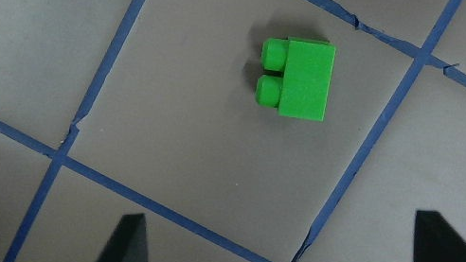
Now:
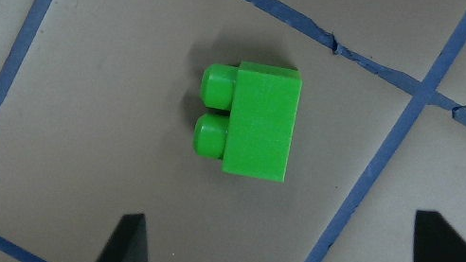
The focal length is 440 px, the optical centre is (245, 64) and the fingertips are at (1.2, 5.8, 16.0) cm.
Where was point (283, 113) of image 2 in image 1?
[322, 72]
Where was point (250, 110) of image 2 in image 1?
[298, 70]
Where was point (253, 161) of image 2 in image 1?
[301, 107]
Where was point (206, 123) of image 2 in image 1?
[266, 81]
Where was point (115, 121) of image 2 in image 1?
[194, 83]
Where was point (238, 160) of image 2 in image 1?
[290, 106]
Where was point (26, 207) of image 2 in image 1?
[125, 152]
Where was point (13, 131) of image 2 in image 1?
[117, 94]
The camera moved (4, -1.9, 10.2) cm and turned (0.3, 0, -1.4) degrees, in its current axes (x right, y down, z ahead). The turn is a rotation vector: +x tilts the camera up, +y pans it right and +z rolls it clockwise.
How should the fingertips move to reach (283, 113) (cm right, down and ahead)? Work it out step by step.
Match in image 1: (322, 72)
Lens distortion: small
With the camera's turn undone = (322, 72) rotated by (-0.3, 0, 1.4) degrees = (322, 76)
Disparity in x = 322 - 283 = 39 px
Pixels from centre = 322 - 245 = 77 px
Depth = (focal length × move right - pixels from centre × move ahead) / disparity = (440 × 4 - 77 × 10.2) / 39 = (1760 - 785.4) / 39 = 974.6 / 39 = 25.0 cm
Right of the camera = (x - centre x) × depth / focal length = (283 - 245) × 25.0 / 440 = 2.2 cm
Down from the camera = (y - centre y) × depth / focal length = (113 - 64) × 25.0 / 440 = 2.8 cm
Offset = (right, down, depth) - fingertips = (2.2, 2.8, 25.0) - (1.2, 5.8, 16.0) = (1.0, -3.0, 9.0) cm
Between the fingers? no
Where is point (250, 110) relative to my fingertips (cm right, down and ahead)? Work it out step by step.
Match in image 1: (298, 70)
Lens distortion: small
With the camera's turn undone = (298, 70) rotated by (-0.3, 0, 1.4) degrees = (298, 74)
Disparity in x = 298 - 250 = 48 px
Pixels from centre = 298 - 245 = 53 px
Depth = (focal length × move right - pixels from centre × move ahead) / disparity = (440 × 4 - 53 × 10.2) / 48 = (1760 - 540.6) / 48 = 1219.4 / 48 = 25.4 cm
Right of the camera = (x - centre x) × depth / focal length = (250 - 245) × 25.4 / 440 = 0.3 cm
Down from the camera = (y - centre y) × depth / focal length = (110 - 64) × 25.4 / 440 = 2.7 cm
Offset = (right, down, depth) - fingertips = (0.3, 2.7, 25.4) - (1.2, 5.8, 16.0) = (-0.9, -3.1, 9.4) cm
Between the fingers? no
